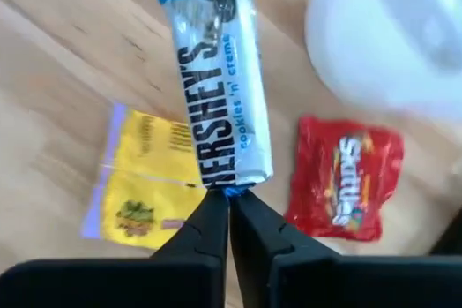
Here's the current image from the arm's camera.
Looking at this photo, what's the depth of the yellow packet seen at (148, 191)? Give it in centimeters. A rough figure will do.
17 centimeters

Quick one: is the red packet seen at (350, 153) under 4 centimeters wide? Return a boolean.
false

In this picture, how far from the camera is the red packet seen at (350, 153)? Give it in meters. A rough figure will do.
0.18 meters

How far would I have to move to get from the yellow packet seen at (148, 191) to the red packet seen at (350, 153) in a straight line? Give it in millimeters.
130 millimeters

